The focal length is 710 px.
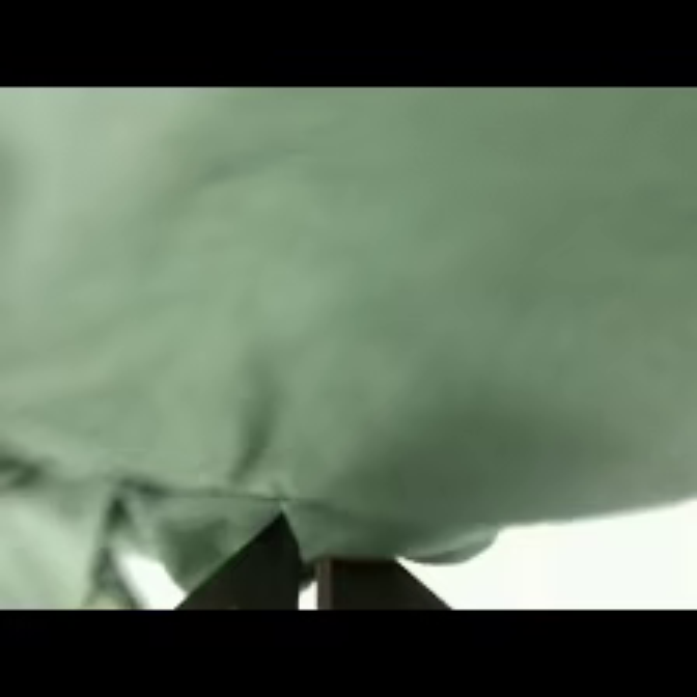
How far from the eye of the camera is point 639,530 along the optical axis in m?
0.15

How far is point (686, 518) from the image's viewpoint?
14.8 cm

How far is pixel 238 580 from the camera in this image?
14.2 cm

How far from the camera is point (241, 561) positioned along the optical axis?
0.496 ft

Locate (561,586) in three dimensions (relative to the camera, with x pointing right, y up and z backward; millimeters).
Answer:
(63, -48, -173)

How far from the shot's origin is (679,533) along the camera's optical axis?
0.15 metres

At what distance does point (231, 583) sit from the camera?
14.0cm

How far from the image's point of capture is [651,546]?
155 millimetres

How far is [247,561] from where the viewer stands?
151mm

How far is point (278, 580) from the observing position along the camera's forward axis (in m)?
0.14
